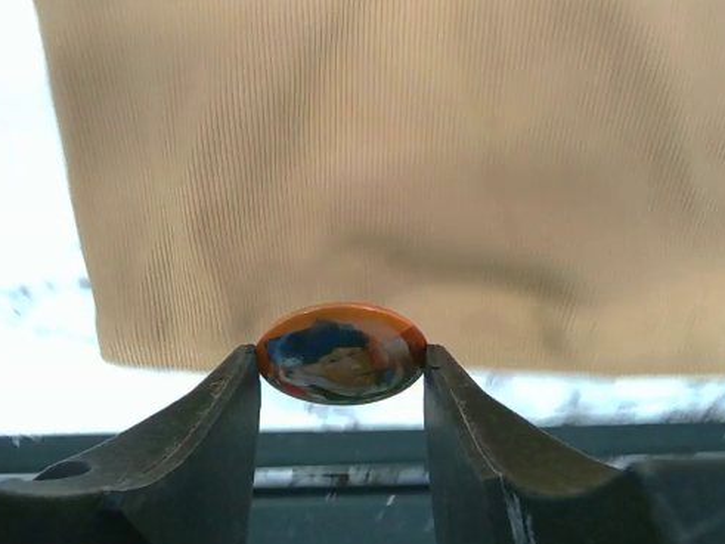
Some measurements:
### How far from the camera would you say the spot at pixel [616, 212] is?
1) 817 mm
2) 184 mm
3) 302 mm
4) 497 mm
2

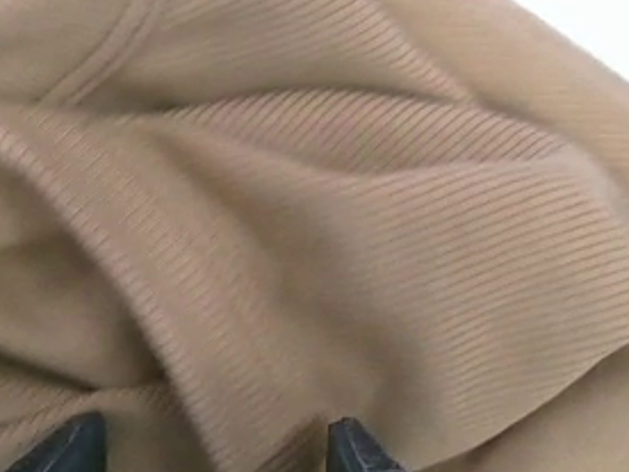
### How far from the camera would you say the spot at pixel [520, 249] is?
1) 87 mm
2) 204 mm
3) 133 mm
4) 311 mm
3

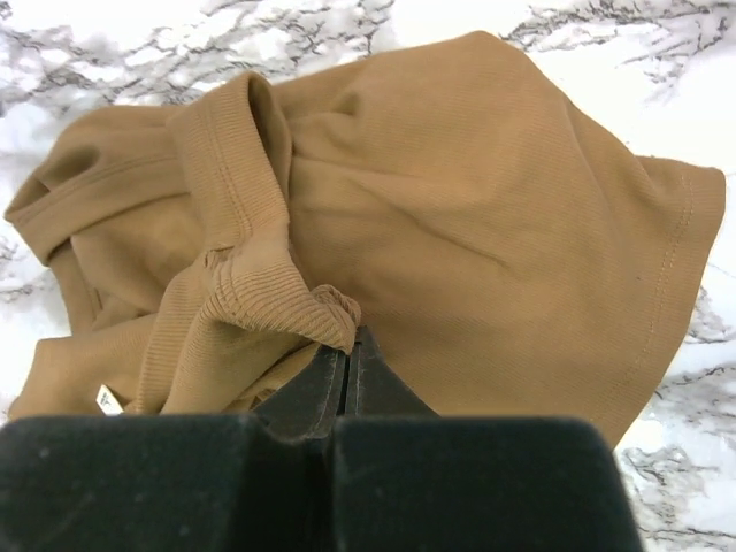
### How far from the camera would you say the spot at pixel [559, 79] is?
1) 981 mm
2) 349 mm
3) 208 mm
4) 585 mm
3

